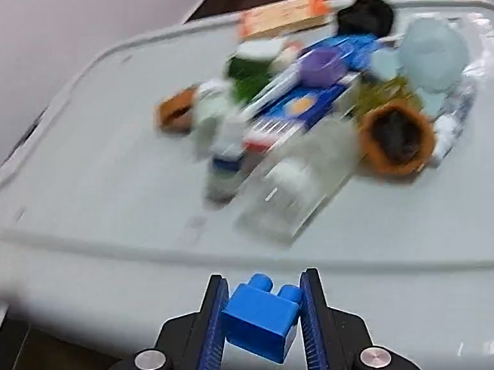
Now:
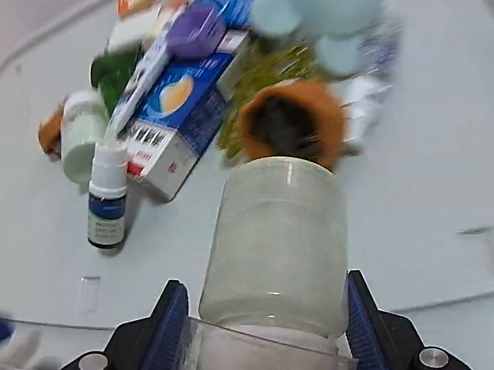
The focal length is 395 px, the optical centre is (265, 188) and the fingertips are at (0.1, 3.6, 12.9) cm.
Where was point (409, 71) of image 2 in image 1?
[476, 119]
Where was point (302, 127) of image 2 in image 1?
[407, 138]
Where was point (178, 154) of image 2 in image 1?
[299, 143]
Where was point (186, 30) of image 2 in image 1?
[315, 63]
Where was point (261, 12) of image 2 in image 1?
[377, 62]
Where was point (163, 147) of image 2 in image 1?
[288, 135]
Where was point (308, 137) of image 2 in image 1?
[409, 146]
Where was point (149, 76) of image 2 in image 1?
[278, 90]
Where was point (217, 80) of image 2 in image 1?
[333, 101]
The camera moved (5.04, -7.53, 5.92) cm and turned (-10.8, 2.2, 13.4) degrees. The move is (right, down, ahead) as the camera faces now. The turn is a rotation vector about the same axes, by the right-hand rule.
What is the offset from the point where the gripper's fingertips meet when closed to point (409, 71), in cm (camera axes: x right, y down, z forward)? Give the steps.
Match in image 1: (476, 119)
Lens distortion: too large to triangulate
Depth ~ 21.4 cm
Right of the camera ~ 8.5 cm
Down from the camera ~ -6.9 cm
From the fingertips = (right, down, depth) - fingertips = (8.5, -6.9, 21.4) - (0.1, 3.6, 12.9) = (8.4, -10.5, 8.5) cm
If I closed now, would that point be between the fingertips? no
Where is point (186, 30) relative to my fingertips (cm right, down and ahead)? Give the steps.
Match in image 1: (315, 63)
Lens distortion: too large to triangulate
Depth ~ 23.8 cm
Right of the camera ~ -5.1 cm
Down from the camera ~ -10.2 cm
From the fingertips = (right, down, depth) - fingertips = (-5.1, -10.2, 23.8) - (0.1, 3.6, 12.9) = (-5.2, -13.8, 10.9) cm
If I closed now, would that point be between the fingertips? no
